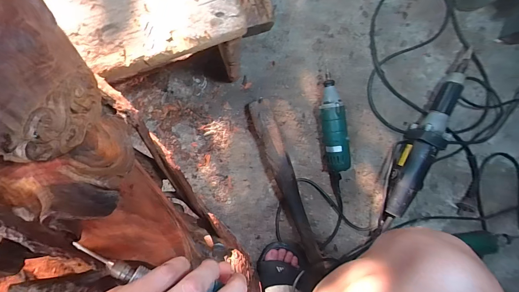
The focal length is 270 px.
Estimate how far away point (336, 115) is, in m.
0.565
